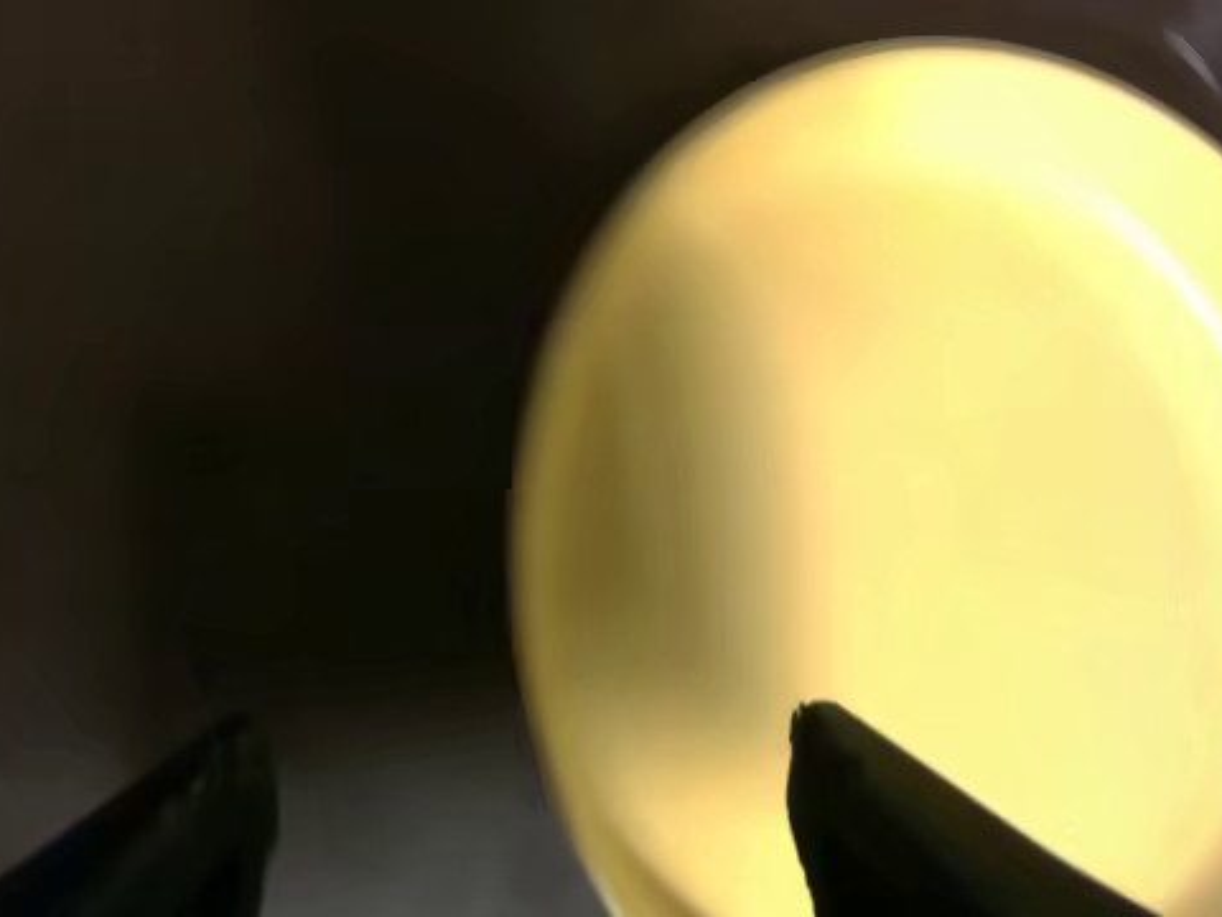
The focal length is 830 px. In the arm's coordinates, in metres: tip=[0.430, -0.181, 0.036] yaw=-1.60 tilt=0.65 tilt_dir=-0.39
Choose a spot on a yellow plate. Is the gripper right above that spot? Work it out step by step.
Yellow plate: at (922, 469)
Going straight down, the gripper lands at: (452, 707)
Offset right in the picture ≈ 0.085 m
Offset up in the picture ≈ 0.040 m
Picture right, in the arm's axes = (cos(yaw), sin(yaw)) = (cos(-1.60), sin(-1.60)) = (-0.029, -1.000)
Picture up, in the arm's axes = (-sin(yaw), cos(yaw)) = (1.000, -0.029)
Move = offset right * picture right + offset up * picture up = 0.085 * (-0.029, -1.000) + 0.040 * (1.000, -0.029) = (0.038, -0.086) m
Goal = tip + move = (0.430, -0.181) + (0.038, -0.086) = (0.468, -0.267) m
Distance to move = sqrt(0.038^2 + (-0.086)^2) = 0.094 m
Lined up (within 0.02 m)? 0.094 >= 0.02, so no
